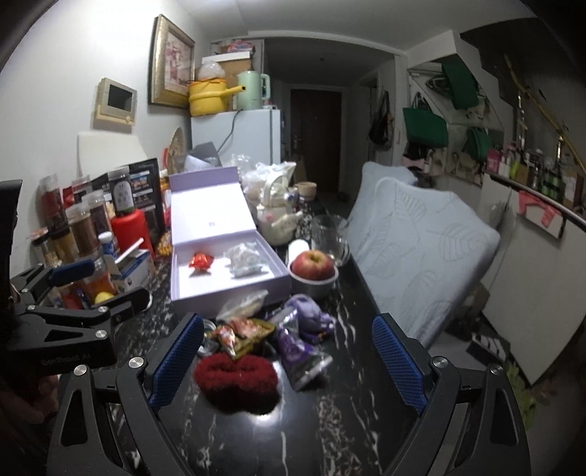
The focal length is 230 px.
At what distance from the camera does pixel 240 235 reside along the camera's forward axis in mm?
580

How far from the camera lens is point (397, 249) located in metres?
0.548

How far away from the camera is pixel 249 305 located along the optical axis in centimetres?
35.1

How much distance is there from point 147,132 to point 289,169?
0.690m

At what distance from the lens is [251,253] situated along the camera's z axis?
19.84 inches

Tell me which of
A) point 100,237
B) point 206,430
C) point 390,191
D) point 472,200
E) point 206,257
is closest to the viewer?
point 206,430

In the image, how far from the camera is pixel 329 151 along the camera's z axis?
12.286 ft

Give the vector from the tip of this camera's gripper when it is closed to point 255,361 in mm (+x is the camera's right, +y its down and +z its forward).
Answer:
(-43, 104, 129)

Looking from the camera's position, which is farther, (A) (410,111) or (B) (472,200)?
(B) (472,200)

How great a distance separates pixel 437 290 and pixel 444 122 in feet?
6.492

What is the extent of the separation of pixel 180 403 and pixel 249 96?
1.330 m

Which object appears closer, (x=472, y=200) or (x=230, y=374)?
(x=230, y=374)

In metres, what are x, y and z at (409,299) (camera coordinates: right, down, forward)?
(0.280, 0.115, 0.459)

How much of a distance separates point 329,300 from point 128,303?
0.371 m

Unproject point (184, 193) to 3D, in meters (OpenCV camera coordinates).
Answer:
(-0.321, -0.175, 0.633)

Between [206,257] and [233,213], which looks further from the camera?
[233,213]

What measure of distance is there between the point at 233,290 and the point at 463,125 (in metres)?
2.637

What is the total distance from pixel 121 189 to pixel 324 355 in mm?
541

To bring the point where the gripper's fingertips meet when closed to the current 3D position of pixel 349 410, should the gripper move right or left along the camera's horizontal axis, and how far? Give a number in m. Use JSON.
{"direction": "right", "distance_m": 0.079}

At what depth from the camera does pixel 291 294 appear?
44.6 centimetres

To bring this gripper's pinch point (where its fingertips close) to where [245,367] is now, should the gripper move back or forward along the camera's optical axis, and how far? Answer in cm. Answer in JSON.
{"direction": "forward", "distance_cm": 12.5}

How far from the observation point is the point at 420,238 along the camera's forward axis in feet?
1.602

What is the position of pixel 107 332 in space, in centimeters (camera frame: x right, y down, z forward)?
(-9.6, 4.4, 8.5)

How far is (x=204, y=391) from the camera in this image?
233 millimetres

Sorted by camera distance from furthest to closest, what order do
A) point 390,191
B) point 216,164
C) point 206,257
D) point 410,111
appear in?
point 410,111 > point 216,164 > point 390,191 > point 206,257

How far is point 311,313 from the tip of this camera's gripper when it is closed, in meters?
0.223

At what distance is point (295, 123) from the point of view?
3.528 meters
